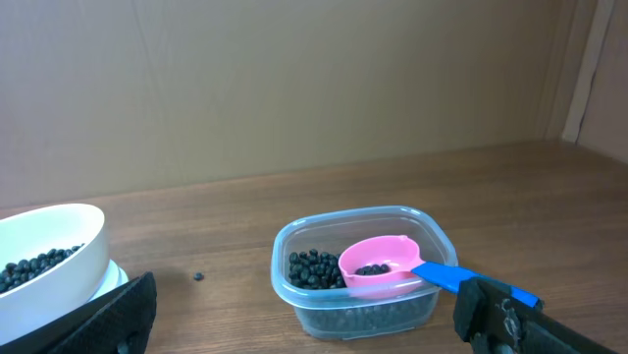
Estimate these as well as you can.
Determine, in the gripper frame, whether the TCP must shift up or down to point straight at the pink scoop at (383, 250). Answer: Down
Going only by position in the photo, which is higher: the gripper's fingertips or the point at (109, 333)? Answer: The gripper's fingertips
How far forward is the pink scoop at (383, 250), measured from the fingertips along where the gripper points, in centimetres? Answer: 18.9 cm
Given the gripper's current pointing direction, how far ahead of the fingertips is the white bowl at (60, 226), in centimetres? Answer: 23.8 cm
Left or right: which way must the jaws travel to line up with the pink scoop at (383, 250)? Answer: Right
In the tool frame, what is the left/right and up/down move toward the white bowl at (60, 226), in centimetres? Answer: Left: 29.6 cm, down: 13.6 cm
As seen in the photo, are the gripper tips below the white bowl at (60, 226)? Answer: Yes
